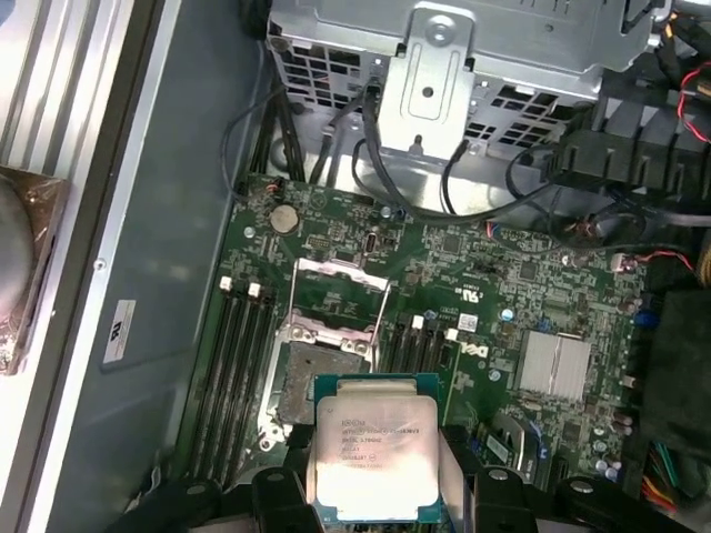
<question>What distance is the cpu cover at (x=339, y=270) from the camera at? Reply in plain English.</question>
<answer>31.6 cm or so.</answer>
<question>Any idea how far the spot at pixel (x=204, y=218) is from the spot at pixel (x=468, y=171)? Reply in plain English.</question>
<answer>My estimate is 19.6 cm.</answer>
<question>depth of the spot at pixel (x=198, y=371)
Reply in plain English.</question>
<answer>Roughly 31.6 cm.</answer>
<question>Quick one: the spot at pixel (x=443, y=154) nearer the lens than the spot at pixel (x=468, y=171)? True or false?</question>
<answer>True</answer>
